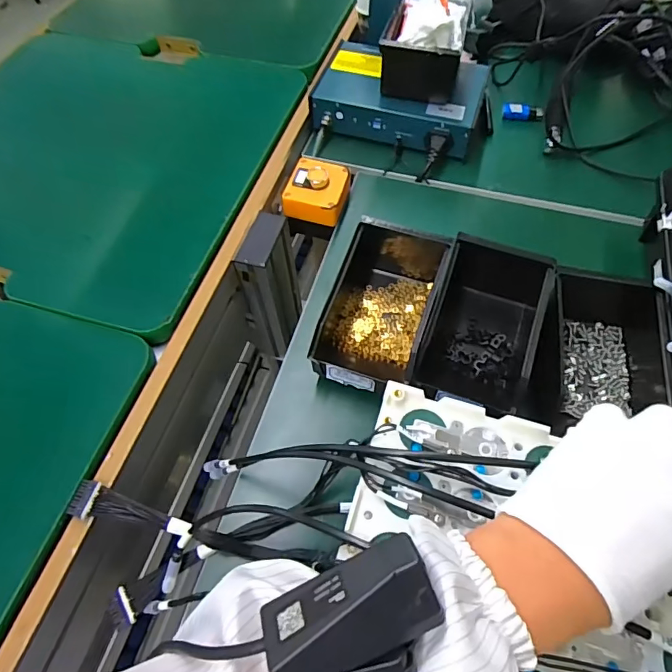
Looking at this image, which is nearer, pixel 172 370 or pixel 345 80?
pixel 172 370

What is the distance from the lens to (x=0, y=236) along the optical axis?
28.01 inches

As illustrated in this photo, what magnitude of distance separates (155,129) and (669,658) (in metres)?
0.84

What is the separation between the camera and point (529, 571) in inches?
8.50

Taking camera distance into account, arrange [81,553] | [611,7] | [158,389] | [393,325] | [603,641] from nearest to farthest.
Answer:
[603,641]
[81,553]
[158,389]
[393,325]
[611,7]

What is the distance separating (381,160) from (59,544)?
1.925ft

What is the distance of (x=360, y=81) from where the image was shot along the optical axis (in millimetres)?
668

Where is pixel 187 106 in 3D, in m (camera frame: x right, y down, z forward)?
(-0.242, -0.373, 0.760)

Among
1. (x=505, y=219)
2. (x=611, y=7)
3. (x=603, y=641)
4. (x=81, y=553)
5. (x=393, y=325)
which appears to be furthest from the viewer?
(x=611, y=7)

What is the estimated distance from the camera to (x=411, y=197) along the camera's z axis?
2.093 feet

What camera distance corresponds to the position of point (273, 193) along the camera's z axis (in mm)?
620

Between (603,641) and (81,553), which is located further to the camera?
(81,553)

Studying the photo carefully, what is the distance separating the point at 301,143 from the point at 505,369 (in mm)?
430

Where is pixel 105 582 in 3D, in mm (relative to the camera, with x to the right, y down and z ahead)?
(-219, 234, 444)

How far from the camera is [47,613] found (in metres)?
0.37

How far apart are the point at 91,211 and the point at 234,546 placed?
0.56 m

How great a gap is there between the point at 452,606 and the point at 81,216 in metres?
0.74

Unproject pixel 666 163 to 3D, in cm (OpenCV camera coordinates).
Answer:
(48.5, -25.3, 68.5)

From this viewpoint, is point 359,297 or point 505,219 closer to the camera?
point 359,297

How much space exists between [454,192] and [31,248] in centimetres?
61.7

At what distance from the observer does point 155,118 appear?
2.445 feet

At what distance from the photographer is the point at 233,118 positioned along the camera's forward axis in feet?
2.53

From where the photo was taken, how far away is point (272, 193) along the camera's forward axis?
0.62m
